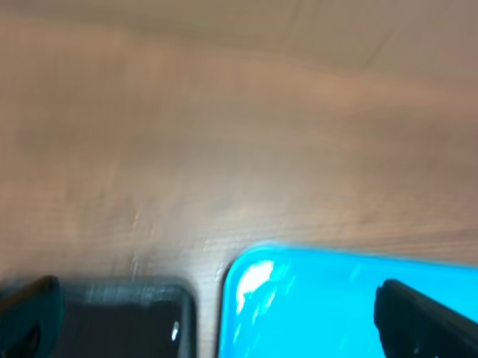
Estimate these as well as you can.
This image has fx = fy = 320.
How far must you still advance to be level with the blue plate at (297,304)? about 7.5 inches
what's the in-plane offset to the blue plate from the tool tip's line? right 3.4 inches, down 8.3 inches
